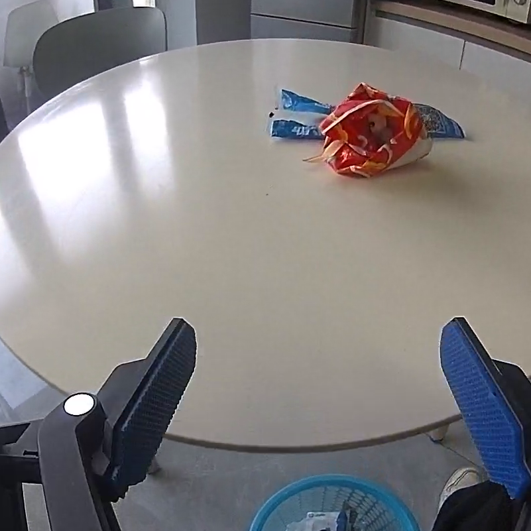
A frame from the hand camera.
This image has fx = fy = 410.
Q1. Is the red snack bag more than 200 mm in width? Answer in JSON.
A1. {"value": false}

Q2. At what distance from the camera does the blue basket appear? Use mm. Answer in JSON.
A2. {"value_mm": 529}

Q3. Range to the red snack bag? Use mm. Answer in JSON.
A3. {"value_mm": 334}

Q4. Could you work out the distance between the blue basket seen at (x=316, y=498) and the red snack bag seen at (x=375, y=130)? Use mm. Answer in JSON.
A4. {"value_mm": 544}

